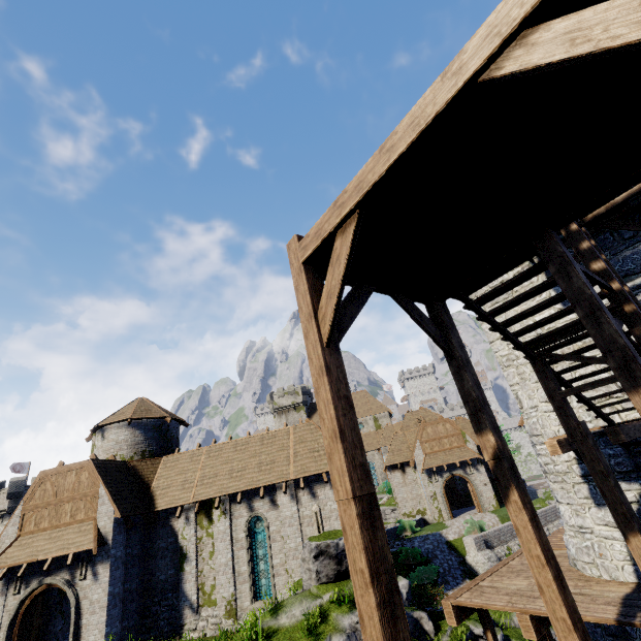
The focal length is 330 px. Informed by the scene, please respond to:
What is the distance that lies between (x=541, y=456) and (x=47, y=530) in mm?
23114

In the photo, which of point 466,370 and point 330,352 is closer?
point 330,352

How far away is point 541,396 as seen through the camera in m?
10.4

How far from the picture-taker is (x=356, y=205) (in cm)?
358

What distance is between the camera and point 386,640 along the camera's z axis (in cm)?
267

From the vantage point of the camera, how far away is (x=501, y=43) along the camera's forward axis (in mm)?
2425

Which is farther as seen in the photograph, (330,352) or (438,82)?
(330,352)

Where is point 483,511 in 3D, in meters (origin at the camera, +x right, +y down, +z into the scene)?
(15.69, 18.33, 31.70)

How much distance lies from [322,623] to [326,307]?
1408 cm

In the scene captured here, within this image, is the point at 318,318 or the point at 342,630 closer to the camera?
the point at 318,318

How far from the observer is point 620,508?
5451 mm

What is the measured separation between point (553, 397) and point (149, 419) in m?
24.4

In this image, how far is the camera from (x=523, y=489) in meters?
4.80

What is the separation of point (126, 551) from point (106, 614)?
2.61 meters

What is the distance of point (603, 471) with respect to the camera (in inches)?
224

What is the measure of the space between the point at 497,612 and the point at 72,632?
2013cm

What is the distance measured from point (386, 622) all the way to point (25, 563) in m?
21.9

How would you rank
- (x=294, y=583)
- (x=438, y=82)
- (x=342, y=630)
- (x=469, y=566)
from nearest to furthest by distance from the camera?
(x=438, y=82)
(x=342, y=630)
(x=294, y=583)
(x=469, y=566)

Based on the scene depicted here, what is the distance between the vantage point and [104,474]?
1852 centimetres

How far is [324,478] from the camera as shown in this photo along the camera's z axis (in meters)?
18.3

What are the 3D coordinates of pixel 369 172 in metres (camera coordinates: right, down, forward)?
(0.51, -1.54, 3.43)

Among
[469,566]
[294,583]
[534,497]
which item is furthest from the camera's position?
[534,497]

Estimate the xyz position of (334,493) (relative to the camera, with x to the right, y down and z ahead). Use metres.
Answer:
(0.15, 1.71, 3.28)
